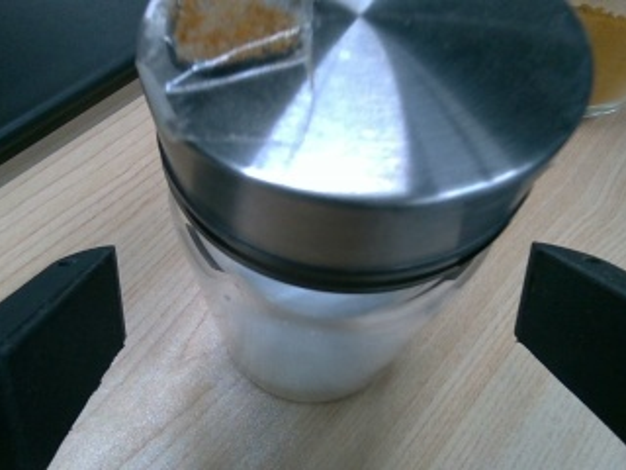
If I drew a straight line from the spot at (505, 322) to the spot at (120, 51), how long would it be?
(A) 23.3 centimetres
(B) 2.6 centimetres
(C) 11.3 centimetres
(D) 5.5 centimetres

(A) 23.3 centimetres

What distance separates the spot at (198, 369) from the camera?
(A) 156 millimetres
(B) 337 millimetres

(A) 156 millimetres

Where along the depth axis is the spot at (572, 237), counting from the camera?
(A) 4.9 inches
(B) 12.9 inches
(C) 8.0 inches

(C) 8.0 inches

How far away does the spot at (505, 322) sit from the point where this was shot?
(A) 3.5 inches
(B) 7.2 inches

(B) 7.2 inches

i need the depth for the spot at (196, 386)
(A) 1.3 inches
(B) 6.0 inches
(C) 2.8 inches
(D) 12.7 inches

(B) 6.0 inches

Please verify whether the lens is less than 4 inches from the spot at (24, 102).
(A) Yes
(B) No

(B) No

